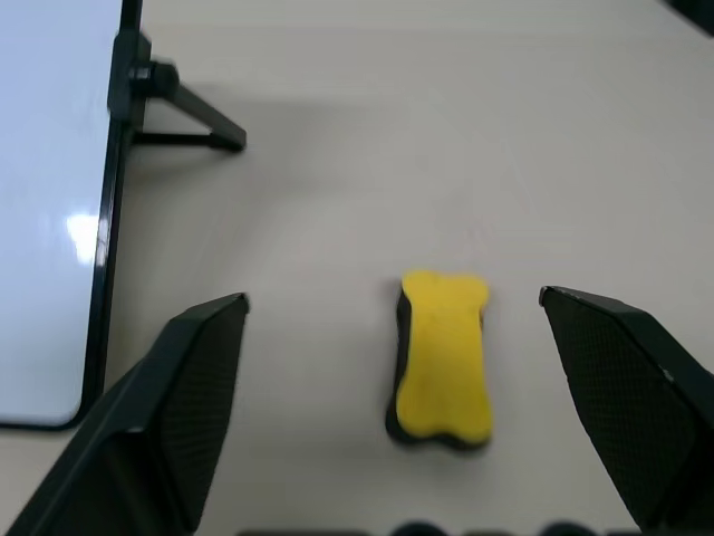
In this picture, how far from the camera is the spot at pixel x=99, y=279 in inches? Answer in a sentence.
The spot at pixel x=99, y=279 sits 6.3 inches from the camera.
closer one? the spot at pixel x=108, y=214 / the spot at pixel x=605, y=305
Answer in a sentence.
Weighing the spot at pixel x=108, y=214 against the spot at pixel x=605, y=305 for camera distance, the nearer is the spot at pixel x=605, y=305.
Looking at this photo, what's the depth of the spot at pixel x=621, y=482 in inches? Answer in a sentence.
The spot at pixel x=621, y=482 sits 2.9 inches from the camera.
